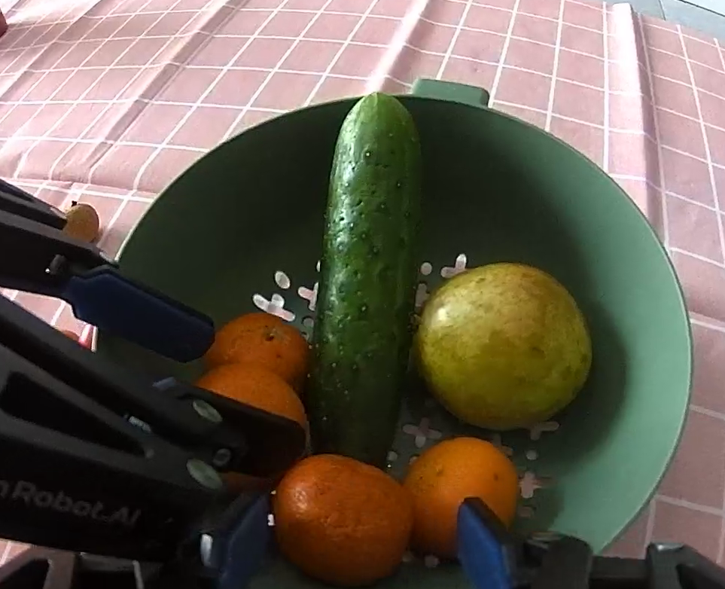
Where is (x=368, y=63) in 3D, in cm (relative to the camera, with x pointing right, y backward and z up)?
(0.4, -37.7, 16.4)

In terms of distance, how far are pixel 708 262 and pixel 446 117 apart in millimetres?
170

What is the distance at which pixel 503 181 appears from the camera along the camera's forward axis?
226 millimetres

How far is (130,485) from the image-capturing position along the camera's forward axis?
75 mm

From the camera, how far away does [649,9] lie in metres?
1.228

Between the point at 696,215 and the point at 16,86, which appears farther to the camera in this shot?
the point at 16,86

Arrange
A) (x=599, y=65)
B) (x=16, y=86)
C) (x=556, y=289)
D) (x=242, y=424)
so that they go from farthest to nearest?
(x=16, y=86) > (x=599, y=65) > (x=556, y=289) > (x=242, y=424)

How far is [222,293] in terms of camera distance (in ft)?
0.777

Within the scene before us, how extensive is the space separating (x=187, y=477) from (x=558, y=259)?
17.9 centimetres

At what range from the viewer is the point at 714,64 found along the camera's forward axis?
387 millimetres

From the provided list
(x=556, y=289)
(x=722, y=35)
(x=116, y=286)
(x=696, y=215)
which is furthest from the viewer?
(x=722, y=35)

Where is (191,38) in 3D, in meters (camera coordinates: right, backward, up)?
(-0.137, -0.413, 0.213)

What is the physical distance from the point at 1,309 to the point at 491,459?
151 millimetres

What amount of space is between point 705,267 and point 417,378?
177 millimetres

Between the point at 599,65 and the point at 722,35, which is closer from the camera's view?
the point at 599,65

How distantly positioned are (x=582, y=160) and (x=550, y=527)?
134 mm

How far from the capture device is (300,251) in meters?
0.262

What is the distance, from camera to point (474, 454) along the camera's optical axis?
0.180 m

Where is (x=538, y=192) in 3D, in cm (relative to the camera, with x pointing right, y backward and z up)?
(7.0, -21.9, 4.2)

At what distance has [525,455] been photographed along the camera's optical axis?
0.212 m

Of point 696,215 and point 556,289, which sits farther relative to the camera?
point 696,215

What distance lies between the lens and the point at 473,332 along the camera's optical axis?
18.6cm

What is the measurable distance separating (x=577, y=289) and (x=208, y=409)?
0.157 m
